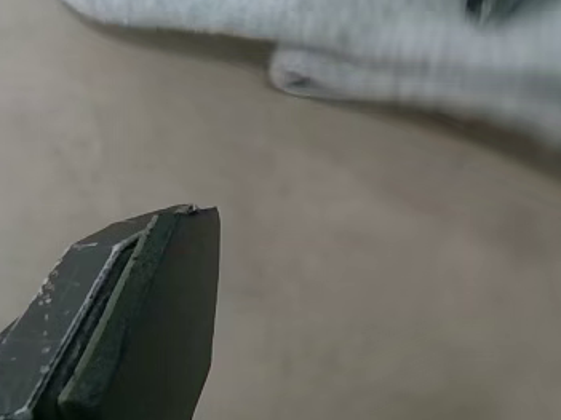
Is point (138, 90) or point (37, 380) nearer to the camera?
point (37, 380)

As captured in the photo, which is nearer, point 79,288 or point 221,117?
point 79,288

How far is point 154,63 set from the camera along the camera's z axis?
155 millimetres

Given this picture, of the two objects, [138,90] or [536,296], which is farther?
[138,90]

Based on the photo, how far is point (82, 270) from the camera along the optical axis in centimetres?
7.4

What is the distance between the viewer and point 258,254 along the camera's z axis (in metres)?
0.129

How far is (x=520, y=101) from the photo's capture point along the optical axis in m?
0.128

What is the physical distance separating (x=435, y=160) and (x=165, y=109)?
6.3 cm

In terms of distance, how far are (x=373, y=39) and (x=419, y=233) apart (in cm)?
4.3

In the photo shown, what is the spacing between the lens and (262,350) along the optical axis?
118 mm

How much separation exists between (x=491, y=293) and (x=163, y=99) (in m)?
0.085

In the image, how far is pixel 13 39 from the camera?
0.536 feet

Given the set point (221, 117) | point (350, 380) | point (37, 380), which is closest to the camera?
point (37, 380)

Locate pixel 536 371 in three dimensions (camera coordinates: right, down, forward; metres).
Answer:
(0.046, 0.030, 0.110)

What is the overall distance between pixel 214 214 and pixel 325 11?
0.183ft

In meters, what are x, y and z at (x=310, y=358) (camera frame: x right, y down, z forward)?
(0.006, 0.027, 0.117)

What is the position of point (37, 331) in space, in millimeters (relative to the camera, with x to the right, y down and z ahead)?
(-24, 12, 67)

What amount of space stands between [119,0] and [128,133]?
37 millimetres

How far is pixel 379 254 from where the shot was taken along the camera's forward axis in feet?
0.414

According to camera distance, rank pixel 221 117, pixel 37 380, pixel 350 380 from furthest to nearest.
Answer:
pixel 221 117
pixel 350 380
pixel 37 380

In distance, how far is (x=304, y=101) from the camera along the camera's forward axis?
0.474 feet

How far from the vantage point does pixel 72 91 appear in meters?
0.153

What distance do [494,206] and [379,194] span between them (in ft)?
0.080
